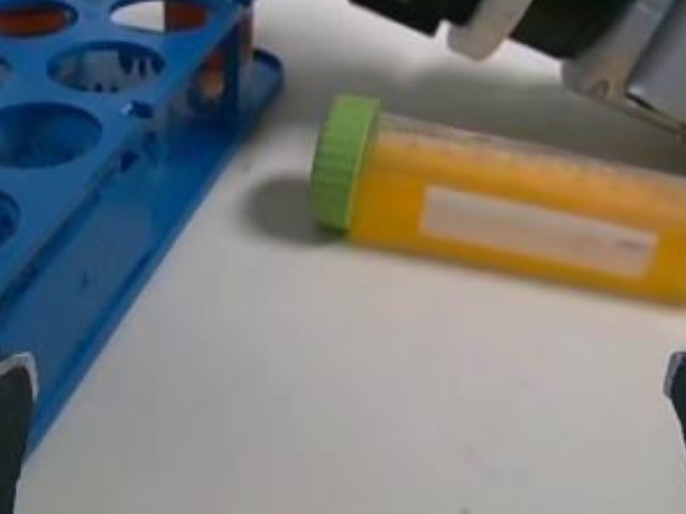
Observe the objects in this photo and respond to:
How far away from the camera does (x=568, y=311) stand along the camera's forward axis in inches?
9.12

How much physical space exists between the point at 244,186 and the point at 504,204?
0.074 meters

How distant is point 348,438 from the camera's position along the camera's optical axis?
19.1cm

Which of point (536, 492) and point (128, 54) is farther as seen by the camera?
point (128, 54)

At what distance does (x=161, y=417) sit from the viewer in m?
0.190

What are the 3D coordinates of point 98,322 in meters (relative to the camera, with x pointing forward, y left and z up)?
(0.204, 0.055, -0.015)

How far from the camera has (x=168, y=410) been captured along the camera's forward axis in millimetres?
192

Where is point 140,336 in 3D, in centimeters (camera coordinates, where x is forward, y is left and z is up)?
(21.0, 4.7, -1.9)

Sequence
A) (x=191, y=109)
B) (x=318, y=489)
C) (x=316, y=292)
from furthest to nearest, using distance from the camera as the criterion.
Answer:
1. (x=191, y=109)
2. (x=316, y=292)
3. (x=318, y=489)

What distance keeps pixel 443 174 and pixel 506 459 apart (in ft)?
0.266

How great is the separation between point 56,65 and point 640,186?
0.149 m

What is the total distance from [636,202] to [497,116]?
80mm

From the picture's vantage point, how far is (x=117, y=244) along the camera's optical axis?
0.203m

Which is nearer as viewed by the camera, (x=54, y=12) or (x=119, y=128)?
(x=119, y=128)

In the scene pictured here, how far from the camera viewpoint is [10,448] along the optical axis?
0.091 metres

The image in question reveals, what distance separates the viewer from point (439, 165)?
0.792 feet

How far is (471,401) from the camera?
20.3cm

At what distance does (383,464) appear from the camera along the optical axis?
0.186m

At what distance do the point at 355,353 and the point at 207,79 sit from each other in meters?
0.106

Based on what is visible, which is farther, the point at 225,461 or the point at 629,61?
the point at 629,61

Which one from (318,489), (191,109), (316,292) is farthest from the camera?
(191,109)

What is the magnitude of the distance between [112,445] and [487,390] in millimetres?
83

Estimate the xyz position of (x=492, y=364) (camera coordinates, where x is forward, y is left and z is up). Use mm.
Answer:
(213, -34, -25)
